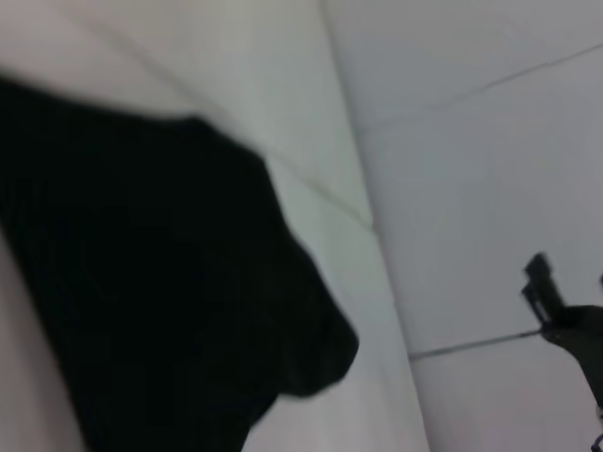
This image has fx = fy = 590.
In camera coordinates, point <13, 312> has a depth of twenty-five centimetres.
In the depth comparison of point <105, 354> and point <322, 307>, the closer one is point <105, 354>.
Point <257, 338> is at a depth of forty-three centimetres.
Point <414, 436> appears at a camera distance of seventy-eight centimetres.
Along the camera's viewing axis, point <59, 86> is thirty-two centimetres out.
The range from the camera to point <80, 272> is twenty-eight centimetres.
